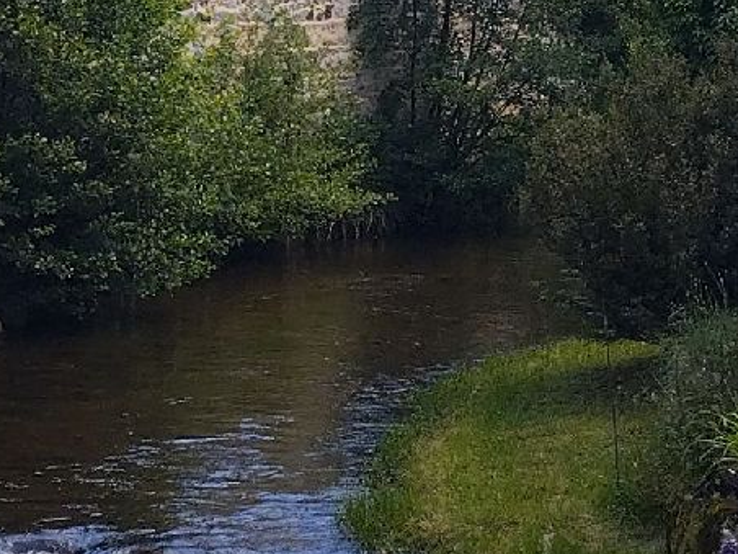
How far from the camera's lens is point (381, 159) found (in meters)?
21.9

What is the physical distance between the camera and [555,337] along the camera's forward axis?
15478 mm

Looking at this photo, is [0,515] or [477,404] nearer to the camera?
[0,515]

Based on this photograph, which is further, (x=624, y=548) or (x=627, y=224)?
(x=627, y=224)

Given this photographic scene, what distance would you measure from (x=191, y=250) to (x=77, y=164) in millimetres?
1522

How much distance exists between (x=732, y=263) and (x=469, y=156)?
10282 mm

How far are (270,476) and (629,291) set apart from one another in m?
1.92

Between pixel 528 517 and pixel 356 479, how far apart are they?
1.52 m

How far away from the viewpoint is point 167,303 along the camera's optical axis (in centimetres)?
1745

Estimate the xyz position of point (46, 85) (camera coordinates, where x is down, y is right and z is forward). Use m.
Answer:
(-1.11, -1.87, 15.32)

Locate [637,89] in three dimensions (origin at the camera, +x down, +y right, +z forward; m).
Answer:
(-0.85, 1.21, 12.08)

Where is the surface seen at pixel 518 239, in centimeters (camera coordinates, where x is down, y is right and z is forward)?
(-31, 121, 2165)

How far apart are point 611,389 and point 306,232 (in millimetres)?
8379

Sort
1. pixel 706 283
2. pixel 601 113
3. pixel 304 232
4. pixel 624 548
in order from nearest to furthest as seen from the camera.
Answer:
pixel 624 548 → pixel 706 283 → pixel 601 113 → pixel 304 232

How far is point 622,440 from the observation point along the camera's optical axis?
1092 centimetres

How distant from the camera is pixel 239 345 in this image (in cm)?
1545

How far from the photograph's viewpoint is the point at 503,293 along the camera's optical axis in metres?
18.0

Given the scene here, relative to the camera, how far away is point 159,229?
16.0m

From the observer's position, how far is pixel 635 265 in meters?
11.9

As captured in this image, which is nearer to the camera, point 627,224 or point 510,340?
point 627,224

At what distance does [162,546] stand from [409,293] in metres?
8.52

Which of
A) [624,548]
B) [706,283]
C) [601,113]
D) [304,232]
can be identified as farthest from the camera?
[304,232]

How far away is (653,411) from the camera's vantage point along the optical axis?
11.4 m
